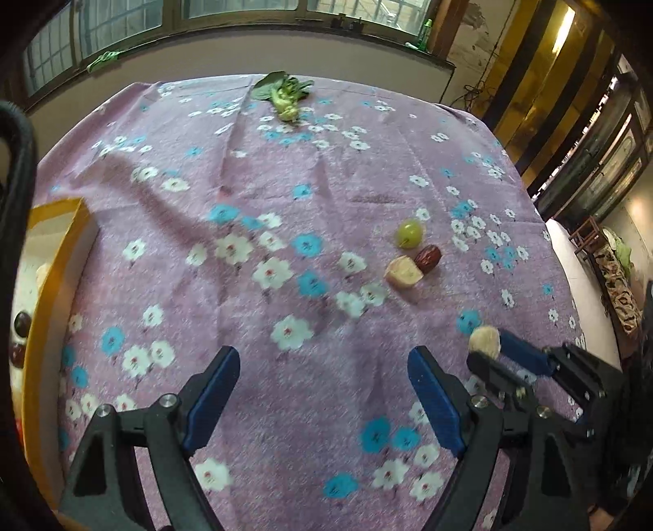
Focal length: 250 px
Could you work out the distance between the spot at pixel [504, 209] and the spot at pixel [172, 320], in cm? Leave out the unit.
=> 42.9
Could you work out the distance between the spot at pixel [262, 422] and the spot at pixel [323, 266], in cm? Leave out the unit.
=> 12.0
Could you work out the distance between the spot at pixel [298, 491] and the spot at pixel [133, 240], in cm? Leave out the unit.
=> 23.6
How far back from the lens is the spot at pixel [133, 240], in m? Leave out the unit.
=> 0.176
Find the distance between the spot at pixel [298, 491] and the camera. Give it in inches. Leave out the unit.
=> 4.5
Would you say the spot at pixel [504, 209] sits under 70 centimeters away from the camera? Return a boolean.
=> True
